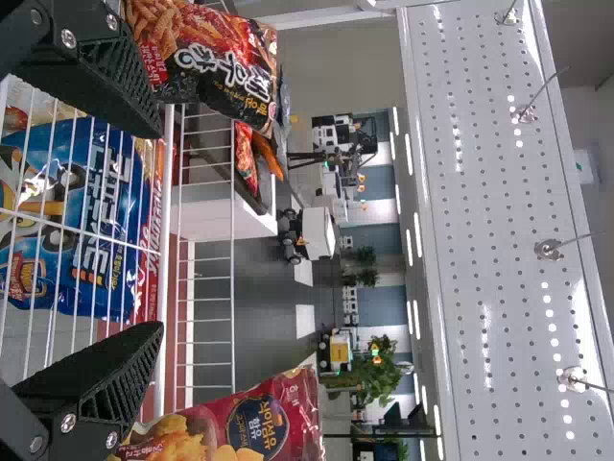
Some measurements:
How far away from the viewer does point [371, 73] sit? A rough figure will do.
Roughly 80 inches.
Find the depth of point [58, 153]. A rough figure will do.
Roughly 18 inches.
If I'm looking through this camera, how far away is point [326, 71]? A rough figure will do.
Roughly 80 inches.
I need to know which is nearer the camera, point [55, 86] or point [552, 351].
Point [55, 86].
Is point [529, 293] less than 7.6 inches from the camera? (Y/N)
N.
